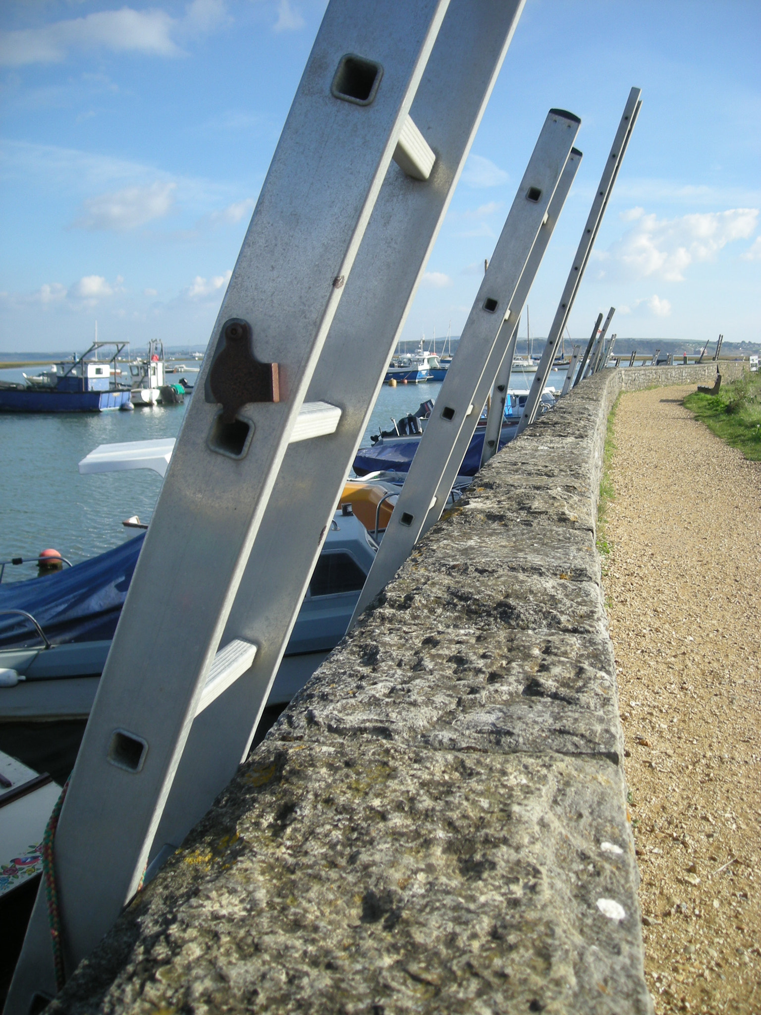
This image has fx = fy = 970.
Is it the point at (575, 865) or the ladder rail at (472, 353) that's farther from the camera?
The ladder rail at (472, 353).
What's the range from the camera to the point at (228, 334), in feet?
4.2 ft.
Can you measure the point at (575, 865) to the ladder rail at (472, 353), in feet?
3.9 ft.
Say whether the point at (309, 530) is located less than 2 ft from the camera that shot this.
No.
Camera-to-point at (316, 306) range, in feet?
4.1 ft.
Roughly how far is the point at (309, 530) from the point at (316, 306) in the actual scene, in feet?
1.1 ft.
